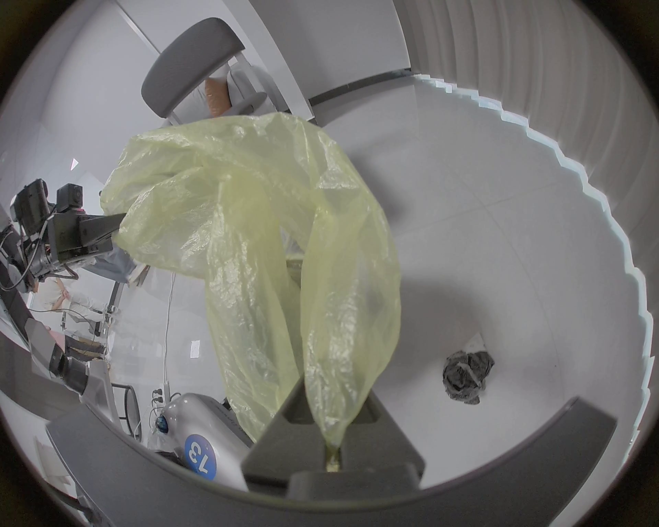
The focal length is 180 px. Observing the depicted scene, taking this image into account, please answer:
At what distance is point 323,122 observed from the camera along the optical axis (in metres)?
1.09

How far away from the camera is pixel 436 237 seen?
45.4cm

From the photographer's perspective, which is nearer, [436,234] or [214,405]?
[214,405]

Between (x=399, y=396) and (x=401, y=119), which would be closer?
(x=399, y=396)

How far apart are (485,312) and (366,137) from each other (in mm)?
924

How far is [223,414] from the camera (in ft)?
0.90

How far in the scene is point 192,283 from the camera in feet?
2.68

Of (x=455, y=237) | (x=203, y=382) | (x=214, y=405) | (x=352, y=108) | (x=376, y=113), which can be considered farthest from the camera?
(x=352, y=108)

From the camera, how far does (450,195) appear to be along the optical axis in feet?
1.60

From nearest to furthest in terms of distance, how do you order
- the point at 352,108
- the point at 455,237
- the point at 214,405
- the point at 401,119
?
1. the point at 214,405
2. the point at 455,237
3. the point at 401,119
4. the point at 352,108

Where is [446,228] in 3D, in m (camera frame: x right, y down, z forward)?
(0.338, -0.101, 0.451)

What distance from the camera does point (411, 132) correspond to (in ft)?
2.30

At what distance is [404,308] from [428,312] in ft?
0.20

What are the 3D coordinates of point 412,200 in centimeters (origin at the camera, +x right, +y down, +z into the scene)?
(27.2, -20.9, 53.5)

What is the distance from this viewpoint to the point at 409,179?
0.57 m

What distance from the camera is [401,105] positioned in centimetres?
86.9

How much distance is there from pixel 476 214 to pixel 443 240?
14.9cm

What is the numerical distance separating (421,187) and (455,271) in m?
0.32

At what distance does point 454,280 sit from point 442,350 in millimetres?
174

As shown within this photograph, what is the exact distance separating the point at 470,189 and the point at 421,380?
0.59 metres

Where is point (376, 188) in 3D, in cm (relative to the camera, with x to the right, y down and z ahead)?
(17.4, -27.5, 61.2)

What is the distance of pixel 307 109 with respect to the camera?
0.93 m
